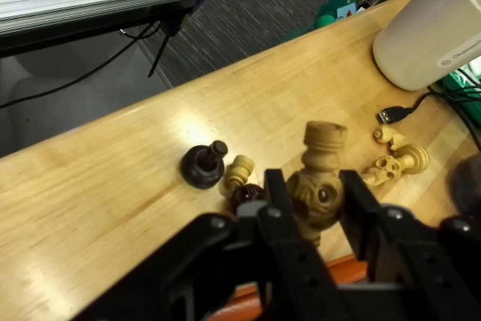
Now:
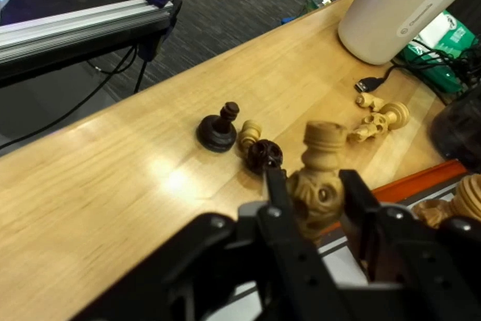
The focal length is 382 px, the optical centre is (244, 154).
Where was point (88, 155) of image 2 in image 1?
[52, 181]
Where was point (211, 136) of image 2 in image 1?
[195, 172]
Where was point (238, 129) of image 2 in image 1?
[227, 164]
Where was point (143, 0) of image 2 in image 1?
out of view
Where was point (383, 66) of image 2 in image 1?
[416, 92]
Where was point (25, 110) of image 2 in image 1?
[56, 51]
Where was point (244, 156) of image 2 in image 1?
[228, 195]
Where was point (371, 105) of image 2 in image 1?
[390, 141]
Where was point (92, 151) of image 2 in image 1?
[58, 177]
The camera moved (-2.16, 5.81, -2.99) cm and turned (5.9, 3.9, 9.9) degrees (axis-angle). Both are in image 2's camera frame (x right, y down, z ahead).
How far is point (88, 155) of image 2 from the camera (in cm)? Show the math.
Match in image 1: (52, 181)
Lens distortion: small
With the camera's turn undone = (52, 181) rotated by (-5.9, -3.9, -9.9) degrees = (26, 260)
Shift in y = 260 - 155 = 105 px
Pixels from centre = 260 - 154 = 106 px
Depth = (focal length × move down - pixels from centre × move ahead) / shift = (382 × 5.81 - 106 × (-2.99)) / 105 = (2219.42 - (-316.94)) / 105 = 2536.36 / 105 = 24.2 cm
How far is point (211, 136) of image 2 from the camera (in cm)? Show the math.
Match in image 1: (195, 172)
Lens distortion: small
With the camera's turn undone = (195, 172) rotated by (-5.9, -3.9, -9.9) degrees = (175, 223)
Shift in y = 223 - 136 = 87 px
Pixels from centre = 223 - 154 = 69 px
Depth = (focal length × move down - pixels from centre × move ahead) / shift = (382 × 5.81 - 69 × (-2.99)) / 87 = (2219.42 - (-206.31)) / 87 = 2425.73 / 87 = 27.9 cm
